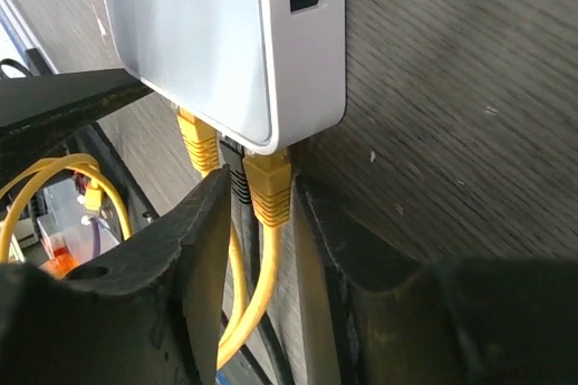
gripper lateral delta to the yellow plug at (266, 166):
0.3cm to the right.
